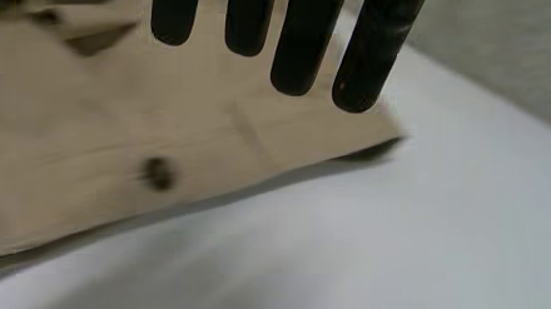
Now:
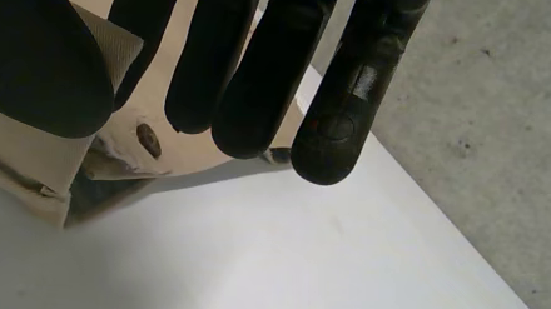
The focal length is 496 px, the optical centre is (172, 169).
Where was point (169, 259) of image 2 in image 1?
[311, 276]
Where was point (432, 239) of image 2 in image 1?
out of view
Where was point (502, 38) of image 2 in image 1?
out of view
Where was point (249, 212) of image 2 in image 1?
[371, 209]
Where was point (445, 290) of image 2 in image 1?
out of view
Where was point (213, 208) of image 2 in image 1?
[336, 216]
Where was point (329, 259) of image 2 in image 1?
[464, 232]
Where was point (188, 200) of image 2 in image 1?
[311, 216]
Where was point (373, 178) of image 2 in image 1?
[489, 132]
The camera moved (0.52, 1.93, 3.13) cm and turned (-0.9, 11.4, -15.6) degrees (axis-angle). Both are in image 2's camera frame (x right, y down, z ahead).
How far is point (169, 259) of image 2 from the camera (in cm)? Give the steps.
Match in image 1: (311, 276)
Lens distortion: small
Corrected for the turn = (311, 276) rotated by (0.9, -11.4, 15.6) degrees = (178, 284)
Disparity in y = 284 - 259 = 25 px
Pixels from centre = 284 - 169 = 115 px
Depth = (focal length * move down - pixels from centre * move ahead) / disparity = (496 * 1.93 - 115 * 3.13) / 25 = (957.28 - 359.95) / 25 = 597.33 / 25 = 23.9 cm
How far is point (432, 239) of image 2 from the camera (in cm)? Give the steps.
Match in image 1: out of view, so can't triangulate
Depth ≈ 52.0 cm
